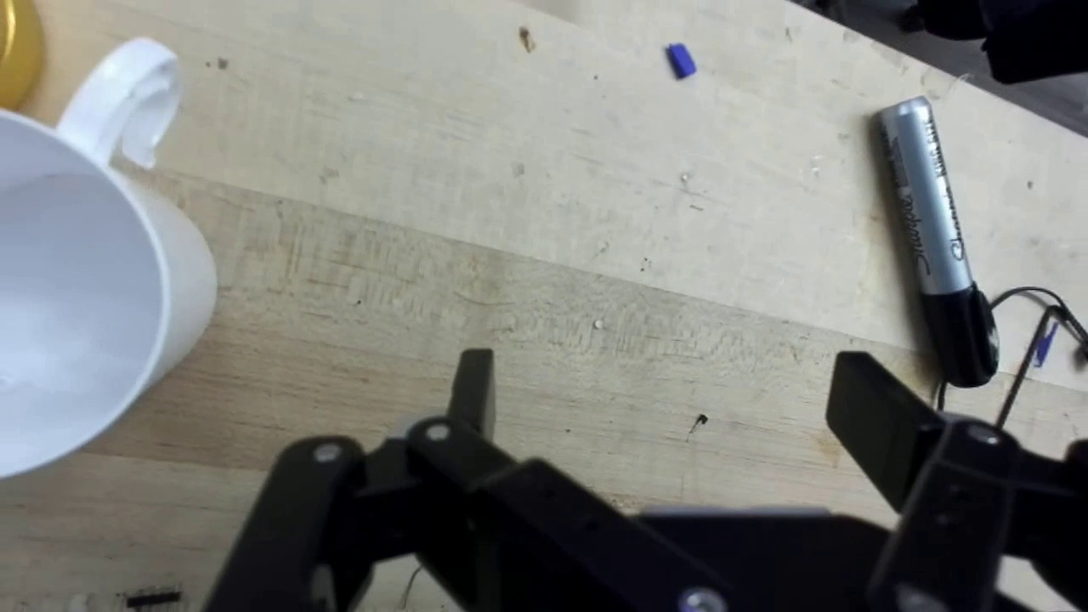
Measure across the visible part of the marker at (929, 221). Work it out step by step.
True span: about 14.2 cm
Opposite edges: (895, 105), (979, 385)
Span in the image = sqrt((979 - 895)^2 + (385 - 105)^2) = 292 px
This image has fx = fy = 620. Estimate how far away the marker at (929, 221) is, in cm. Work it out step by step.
Distance = focal length * true span / span in the image = 620 * 14.2 / 292 = 30.2 cm
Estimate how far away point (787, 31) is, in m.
0.272
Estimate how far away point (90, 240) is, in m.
0.187
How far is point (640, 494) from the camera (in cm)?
26.4
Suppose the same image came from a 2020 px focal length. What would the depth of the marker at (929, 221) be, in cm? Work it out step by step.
Distance = focal length * true span / span in the image = 2020 * 14.2 / 292 = 98.2 cm
